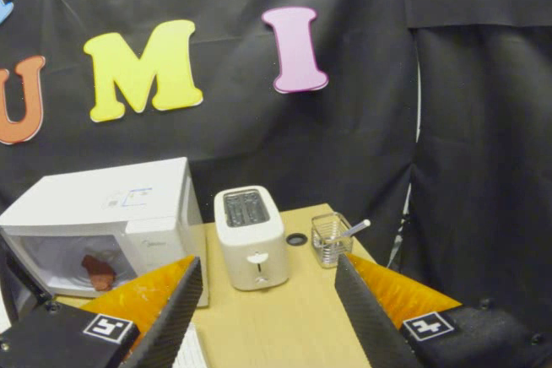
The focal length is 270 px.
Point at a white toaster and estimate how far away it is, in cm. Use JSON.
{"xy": [251, 239], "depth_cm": 44.8}
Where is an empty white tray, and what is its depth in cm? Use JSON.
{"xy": [192, 356], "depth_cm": 31.5}
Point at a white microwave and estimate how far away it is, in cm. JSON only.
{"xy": [111, 203], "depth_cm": 41.7}
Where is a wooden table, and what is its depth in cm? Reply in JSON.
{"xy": [289, 343], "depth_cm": 34.8}
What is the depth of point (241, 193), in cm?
62.2
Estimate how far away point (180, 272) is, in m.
0.123
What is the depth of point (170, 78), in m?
0.739
